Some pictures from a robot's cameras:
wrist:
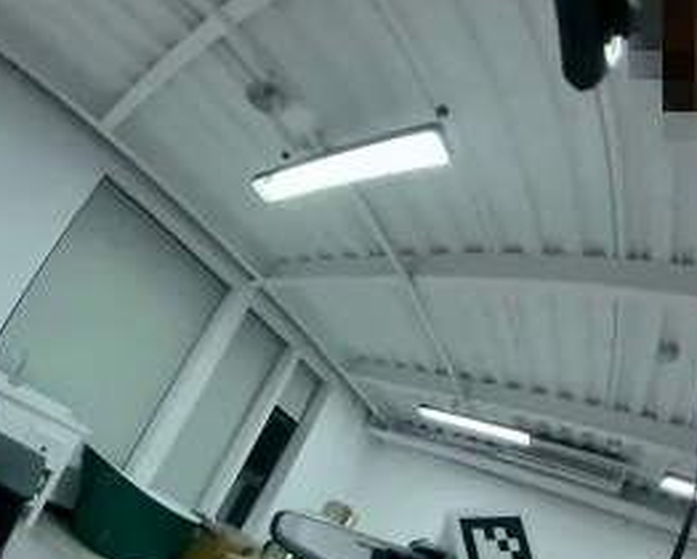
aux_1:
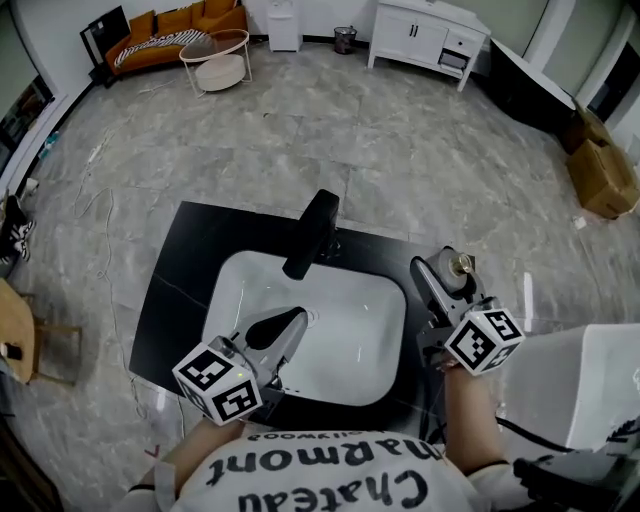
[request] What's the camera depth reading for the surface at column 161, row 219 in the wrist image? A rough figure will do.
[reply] 11 feet
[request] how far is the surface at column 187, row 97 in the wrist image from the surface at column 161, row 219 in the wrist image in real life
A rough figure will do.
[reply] 4 feet
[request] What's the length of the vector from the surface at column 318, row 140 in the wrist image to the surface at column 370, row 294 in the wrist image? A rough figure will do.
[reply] 6 feet
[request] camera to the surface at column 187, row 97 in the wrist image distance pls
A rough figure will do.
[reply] 8 feet
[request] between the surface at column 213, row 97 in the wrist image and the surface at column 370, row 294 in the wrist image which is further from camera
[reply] the surface at column 370, row 294 in the wrist image
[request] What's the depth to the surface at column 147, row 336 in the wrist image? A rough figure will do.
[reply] 10 feet
